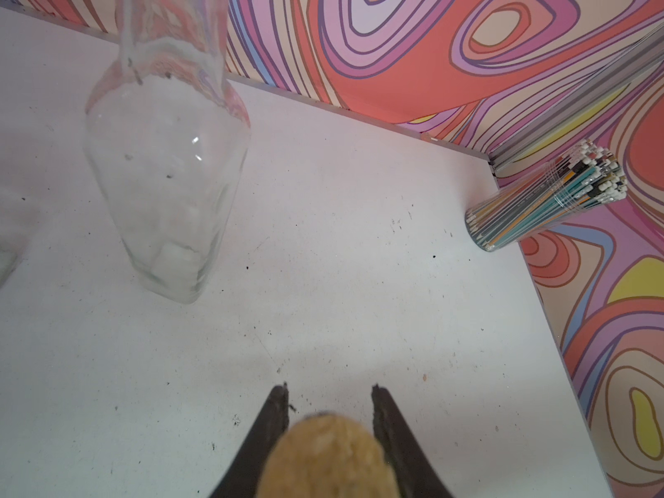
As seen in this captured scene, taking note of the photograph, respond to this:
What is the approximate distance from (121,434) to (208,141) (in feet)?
0.742

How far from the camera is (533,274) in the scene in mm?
612

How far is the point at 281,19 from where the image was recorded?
360 millimetres

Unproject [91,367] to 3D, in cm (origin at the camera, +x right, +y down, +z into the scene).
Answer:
(-18.7, 8.5, 21.2)

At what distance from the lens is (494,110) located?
1.819 feet

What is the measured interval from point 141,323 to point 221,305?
6.6cm

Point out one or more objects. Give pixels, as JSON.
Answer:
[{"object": "tan cork", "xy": [326, 456]}]

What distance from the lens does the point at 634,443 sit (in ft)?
1.532

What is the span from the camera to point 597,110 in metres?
0.532

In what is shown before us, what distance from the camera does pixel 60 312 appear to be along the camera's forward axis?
21.5cm

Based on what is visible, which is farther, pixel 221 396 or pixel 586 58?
pixel 586 58

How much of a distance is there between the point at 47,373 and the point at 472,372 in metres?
0.447

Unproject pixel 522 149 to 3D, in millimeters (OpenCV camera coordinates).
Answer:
(425, -209, 631)

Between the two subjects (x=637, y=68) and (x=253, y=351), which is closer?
(x=253, y=351)

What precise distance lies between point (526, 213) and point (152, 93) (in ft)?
1.592

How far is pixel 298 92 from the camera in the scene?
0.453 meters

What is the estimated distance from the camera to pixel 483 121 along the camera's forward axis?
58.0cm
